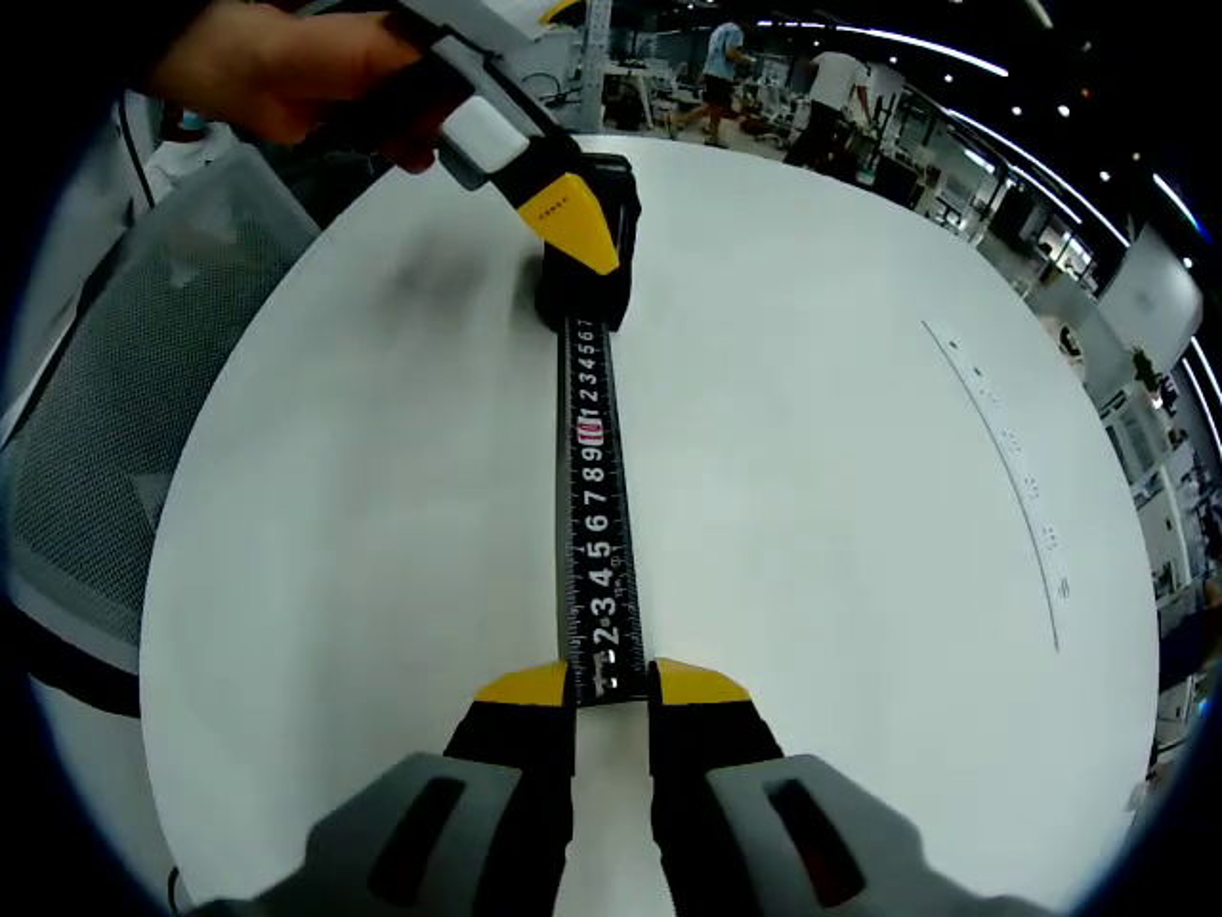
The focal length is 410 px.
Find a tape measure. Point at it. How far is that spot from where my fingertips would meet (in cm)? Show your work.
Where the fingertips would meet: pixel (631, 656), depth ≈ 12.5 cm
Tape measure: pixel (600, 612), depth ≈ 11.9 cm
Forward = object depth - fingertip depth = 11.9 - 12.5 = -0.6 cm
Right of the fingertips ≈ -1.0 cm
Down from the fingertips ≈ -1.9 cm
Total distance = √(forward² + right² + down²) = √((-0.6)² + (-1.0)² + (-1.9)²) = 2.2 cm
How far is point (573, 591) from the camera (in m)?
0.121
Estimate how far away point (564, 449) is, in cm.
15.7
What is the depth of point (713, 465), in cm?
17.1
